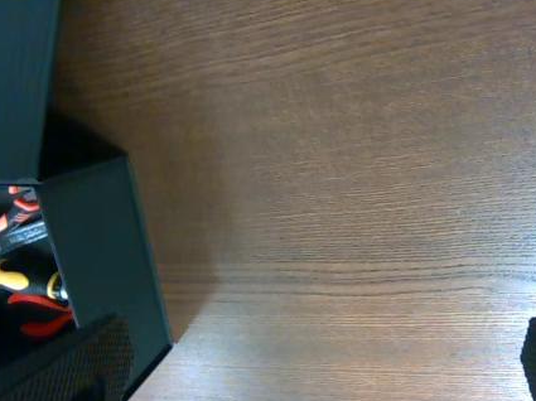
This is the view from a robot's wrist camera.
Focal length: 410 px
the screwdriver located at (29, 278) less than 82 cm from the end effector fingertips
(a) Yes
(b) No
(a)

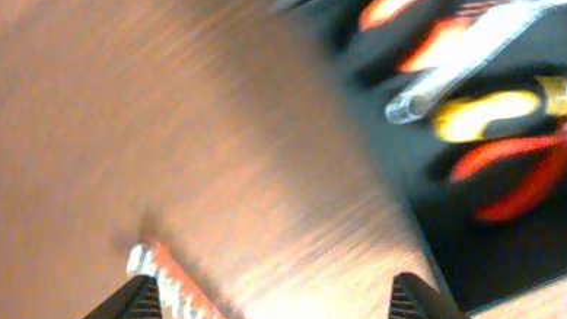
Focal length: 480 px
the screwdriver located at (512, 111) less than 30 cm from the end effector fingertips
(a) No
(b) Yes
(b)

